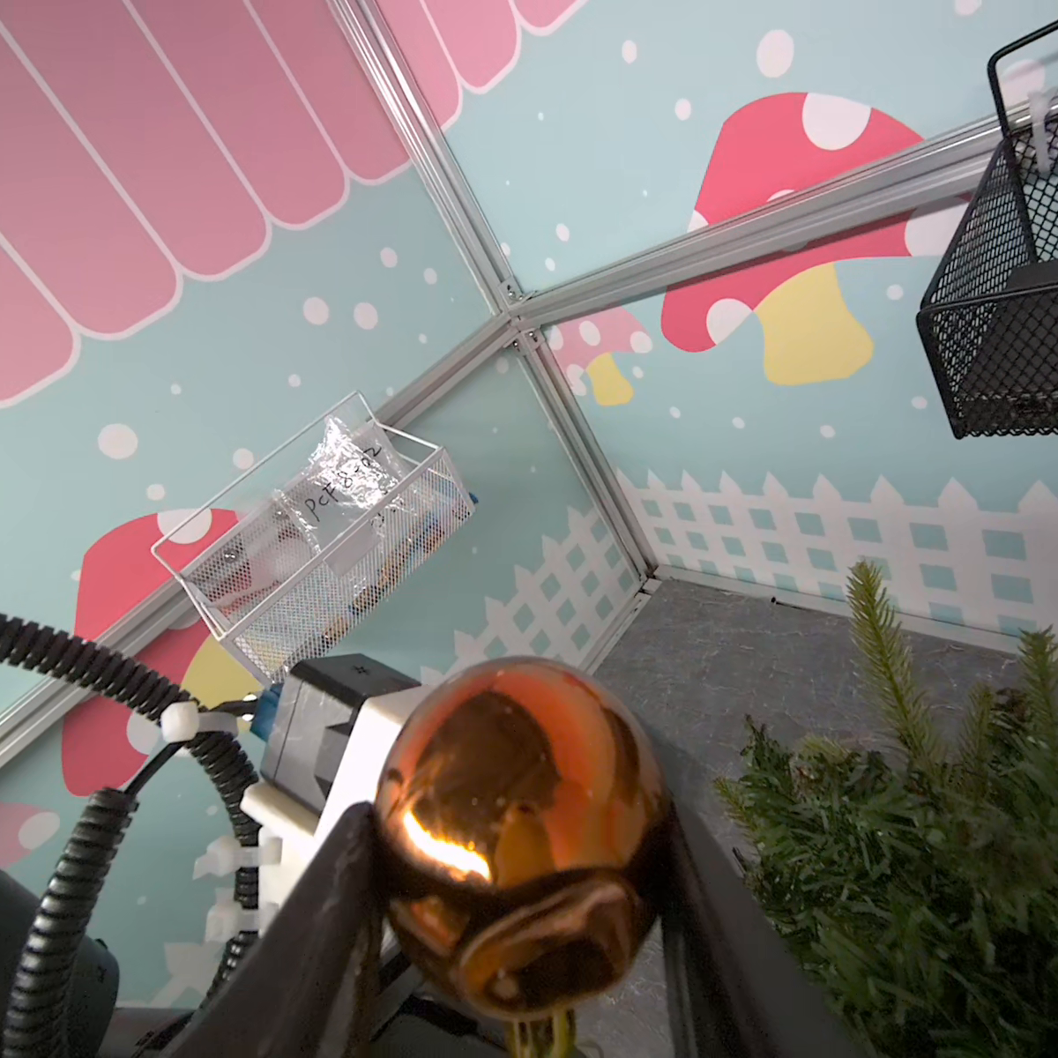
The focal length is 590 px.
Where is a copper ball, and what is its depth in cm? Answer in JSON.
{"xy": [518, 799], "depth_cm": 7.8}
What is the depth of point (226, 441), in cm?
60.9
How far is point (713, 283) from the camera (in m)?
0.612
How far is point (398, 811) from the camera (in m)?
0.082
